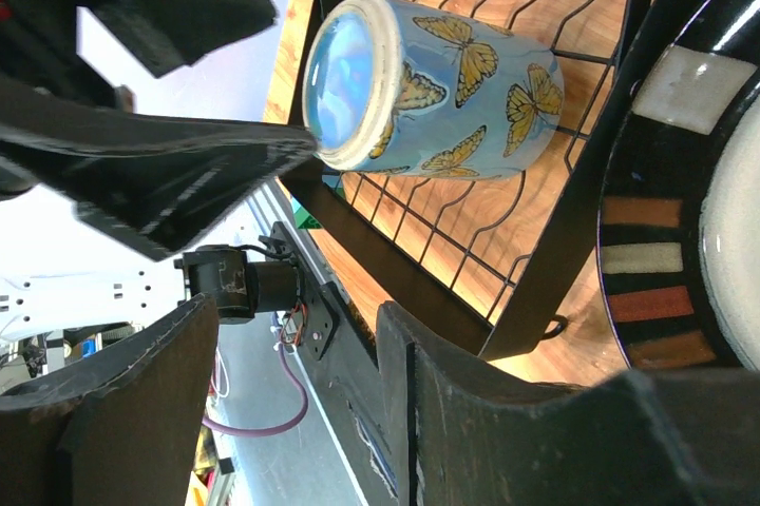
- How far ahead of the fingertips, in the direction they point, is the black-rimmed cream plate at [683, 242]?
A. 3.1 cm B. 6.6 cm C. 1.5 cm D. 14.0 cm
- A
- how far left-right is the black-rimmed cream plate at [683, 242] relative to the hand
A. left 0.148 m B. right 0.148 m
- B
